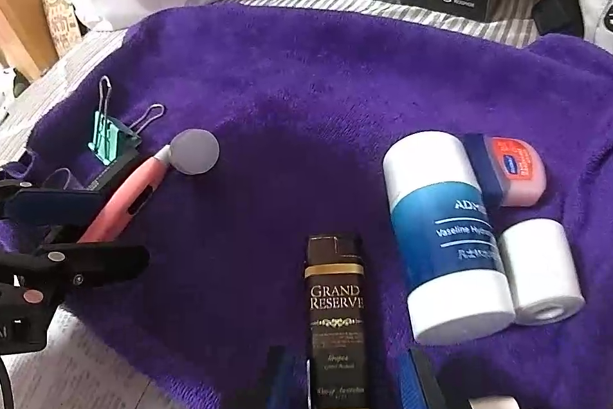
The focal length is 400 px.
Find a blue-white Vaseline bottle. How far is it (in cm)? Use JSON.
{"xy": [458, 301], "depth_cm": 11.7}
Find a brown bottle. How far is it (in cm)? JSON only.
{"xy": [336, 367], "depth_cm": 13.4}
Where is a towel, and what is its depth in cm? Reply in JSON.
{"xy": [304, 97], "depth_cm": 21.4}
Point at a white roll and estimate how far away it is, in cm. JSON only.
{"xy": [532, 248], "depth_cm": 12.8}
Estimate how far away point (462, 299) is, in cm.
11.7
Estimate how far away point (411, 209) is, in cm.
13.6
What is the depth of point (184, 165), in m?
0.180
